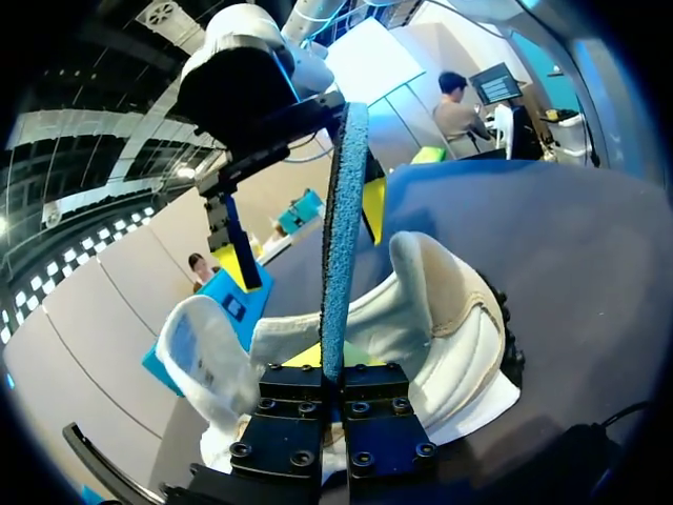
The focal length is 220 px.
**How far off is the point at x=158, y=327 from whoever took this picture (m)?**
About 1.454 metres.

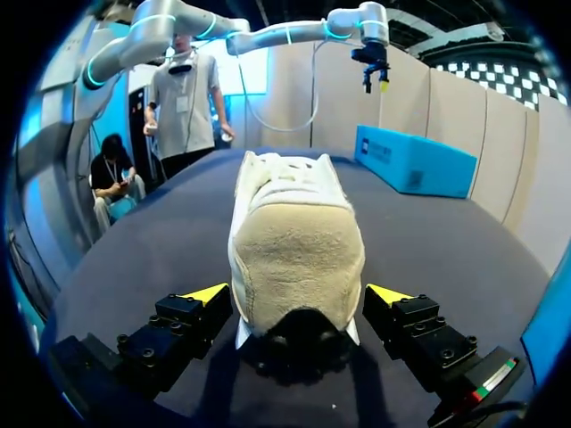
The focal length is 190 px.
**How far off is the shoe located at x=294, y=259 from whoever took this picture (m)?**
About 0.064 metres.

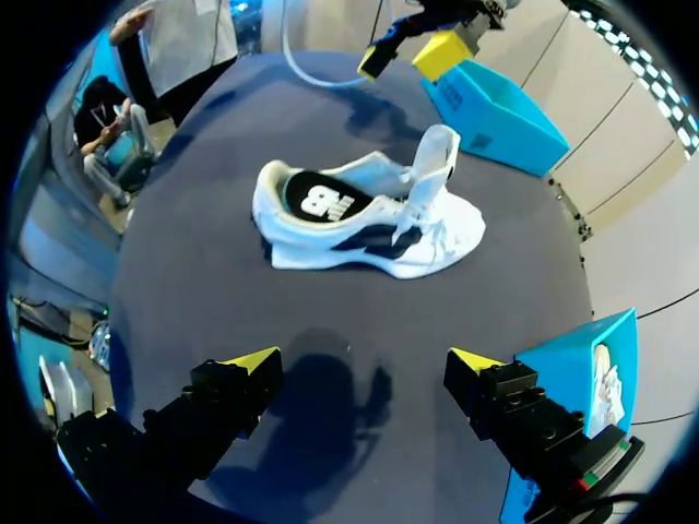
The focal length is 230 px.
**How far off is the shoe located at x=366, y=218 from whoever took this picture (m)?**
About 0.199 metres.

